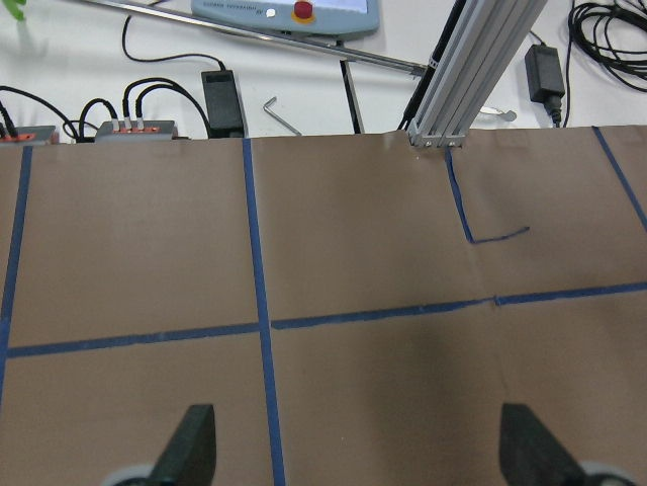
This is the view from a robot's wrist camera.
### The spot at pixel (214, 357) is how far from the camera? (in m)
Roughly 0.449 m from the viewpoint.

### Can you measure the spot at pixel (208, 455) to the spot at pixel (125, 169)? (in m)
My estimate is 0.452 m.

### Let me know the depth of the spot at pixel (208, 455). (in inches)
5.4 in from the camera.

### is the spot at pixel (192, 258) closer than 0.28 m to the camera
nope

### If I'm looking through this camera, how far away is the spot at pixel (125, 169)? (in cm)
The spot at pixel (125, 169) sits about 52.2 cm away.

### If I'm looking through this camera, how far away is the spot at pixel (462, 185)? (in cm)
It's roughly 57.5 cm from the lens.

